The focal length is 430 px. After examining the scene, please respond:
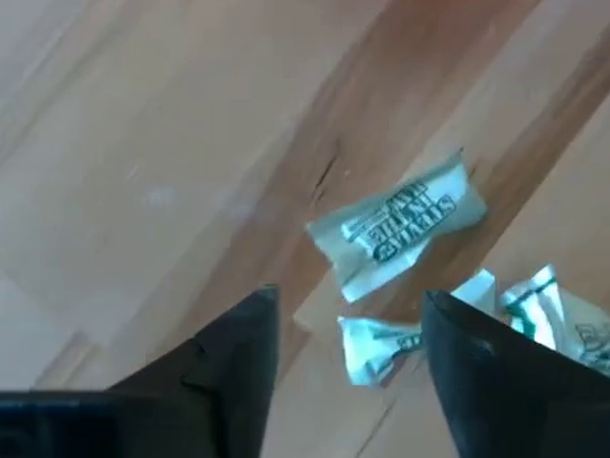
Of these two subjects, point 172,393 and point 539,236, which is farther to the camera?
point 539,236

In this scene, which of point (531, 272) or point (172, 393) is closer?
point (172, 393)

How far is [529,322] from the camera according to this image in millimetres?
146

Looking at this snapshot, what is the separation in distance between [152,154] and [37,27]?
0.056m

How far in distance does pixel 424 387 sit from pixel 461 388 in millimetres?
77

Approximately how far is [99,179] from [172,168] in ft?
0.080

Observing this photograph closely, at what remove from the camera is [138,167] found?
14.8cm

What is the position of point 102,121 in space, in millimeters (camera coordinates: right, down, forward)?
(-69, -37, 147)

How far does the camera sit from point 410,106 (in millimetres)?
156

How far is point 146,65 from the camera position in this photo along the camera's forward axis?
148 millimetres

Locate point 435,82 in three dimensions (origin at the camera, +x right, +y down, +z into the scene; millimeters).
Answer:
(48, -54, 157)

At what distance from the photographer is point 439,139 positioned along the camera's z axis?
0.157 m

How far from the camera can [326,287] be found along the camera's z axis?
6.02 inches

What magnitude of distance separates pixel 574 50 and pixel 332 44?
0.310ft

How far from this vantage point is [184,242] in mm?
149

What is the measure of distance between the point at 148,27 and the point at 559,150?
0.513ft

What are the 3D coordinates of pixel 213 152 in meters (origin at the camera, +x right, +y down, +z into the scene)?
(-0.032, -0.026, 0.150)

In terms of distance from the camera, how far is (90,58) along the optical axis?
14.7 centimetres

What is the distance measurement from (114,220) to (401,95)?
11.0cm

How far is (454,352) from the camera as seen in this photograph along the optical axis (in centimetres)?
8.7

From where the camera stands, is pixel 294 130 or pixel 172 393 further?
pixel 294 130
